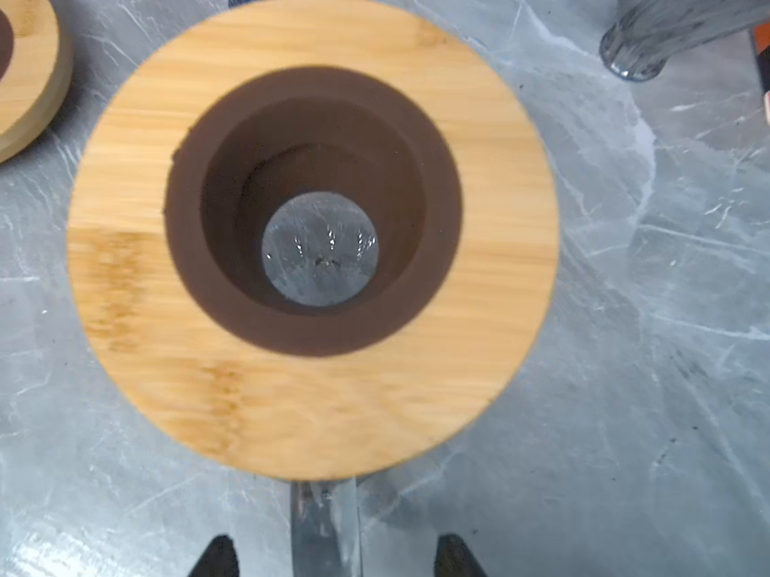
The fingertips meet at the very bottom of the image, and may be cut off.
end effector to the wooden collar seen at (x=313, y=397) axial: 0.5 cm
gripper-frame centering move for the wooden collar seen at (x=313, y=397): left 0.5 cm, up 3.5 cm
